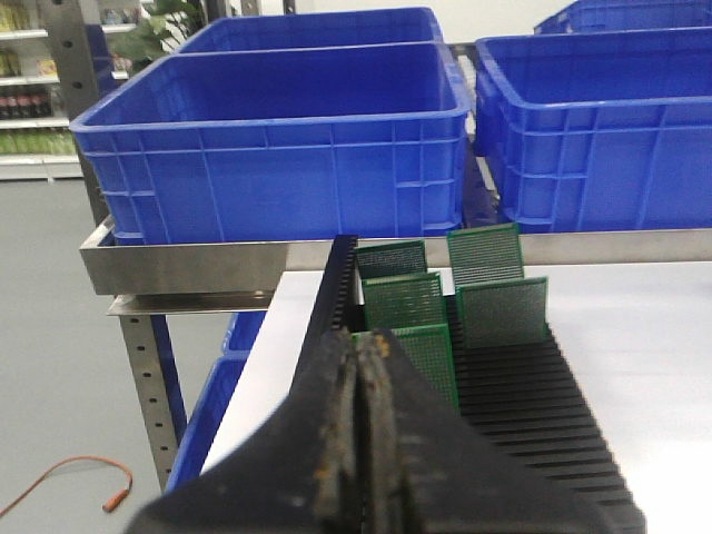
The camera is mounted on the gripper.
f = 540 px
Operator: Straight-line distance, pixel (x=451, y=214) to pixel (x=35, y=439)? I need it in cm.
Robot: roughly 135.8 cm
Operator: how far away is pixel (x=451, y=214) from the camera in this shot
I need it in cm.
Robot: roughly 61.5 cm
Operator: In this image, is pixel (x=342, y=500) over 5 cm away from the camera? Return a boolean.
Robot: true
